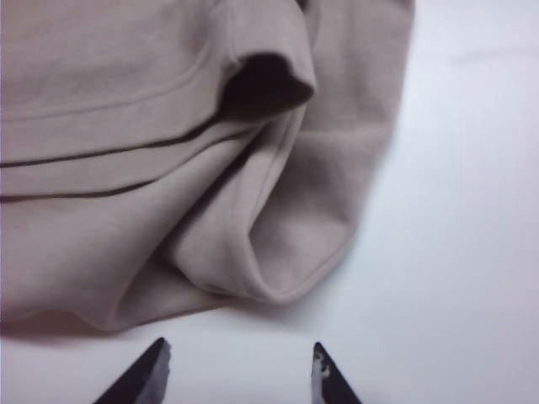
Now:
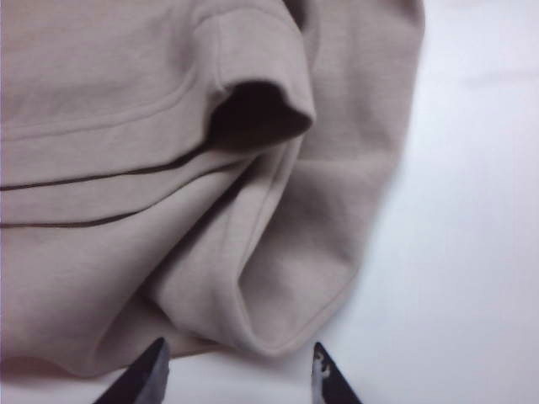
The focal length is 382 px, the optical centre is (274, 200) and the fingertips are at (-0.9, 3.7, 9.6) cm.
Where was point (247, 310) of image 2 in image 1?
[257, 260]
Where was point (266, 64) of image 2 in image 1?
[274, 38]
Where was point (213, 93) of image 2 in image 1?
[227, 65]
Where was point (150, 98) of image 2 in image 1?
[164, 77]
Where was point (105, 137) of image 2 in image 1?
[123, 114]
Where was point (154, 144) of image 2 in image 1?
[169, 118]
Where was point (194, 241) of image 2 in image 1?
[208, 205]
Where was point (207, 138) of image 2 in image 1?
[220, 109]
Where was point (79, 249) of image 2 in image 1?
[100, 215]
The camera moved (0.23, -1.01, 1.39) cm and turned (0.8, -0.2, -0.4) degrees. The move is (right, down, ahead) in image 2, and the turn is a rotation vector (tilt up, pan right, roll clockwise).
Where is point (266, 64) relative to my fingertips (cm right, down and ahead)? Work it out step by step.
Match in image 1: (274, 38)
Lens distortion: small
With the camera's turn undone = (274, 38) rotated by (-0.8, 0.2, 0.4) degrees = (276, 44)
Disparity in y = 44 - 64 = -20 px
Pixels from centre = 44 - 200 = -156 px
Depth = (focal length · move down - pixels from centre · move ahead) / disparity = (382 · (-1.01) - (-156) · 1.39) / (-20) = (-385.82 - (-216.84)) / (-20) = -168.98 / (-20) = 8.4 cm
Right of the camera = (x - centre x) · depth / focal length = (266 - 274) · 8.4 / 382 = -0.2 cm
Down from the camera = (y - centre y) · depth / focal length = (64 - 200) · 8.4 / 382 = -3.0 cm
Offset = (right, down, depth) - fingertips = (-0.2, -3.0, 8.4) - (-0.9, 3.7, 9.6) = (0.7, -6.7, -1.2) cm
Between the fingers? no
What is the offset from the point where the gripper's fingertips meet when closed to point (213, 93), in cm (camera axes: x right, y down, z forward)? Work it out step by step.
Match in image 1: (227, 65)
Lens distortion: small
With the camera's turn undone = (227, 65) rotated by (-0.8, 0.2, 0.4) degrees = (229, 71)
Disparity in y = 71 - 93 = -22 px
Pixels from centre = 71 - 200 = -129 px
Depth = (focal length · move down - pixels from centre · move ahead) / disparity = (382 · (-1.01) - (-129) · 1.39) / (-22) = (-385.82 - (-179.31)) / (-22) = -206.51 / (-22) = 9.4 cm
Right of the camera = (x - centre x) · depth / focal length = (213 - 274) · 9.4 / 382 = -1.5 cm
Down from the camera = (y - centre y) · depth / focal length = (93 - 200) · 9.4 / 382 = -2.6 cm
Offset = (right, down, depth) - fingertips = (-1.5, -2.6, 9.4) - (-0.9, 3.7, 9.6) = (-0.6, -6.3, -0.2) cm
Between the fingers? no
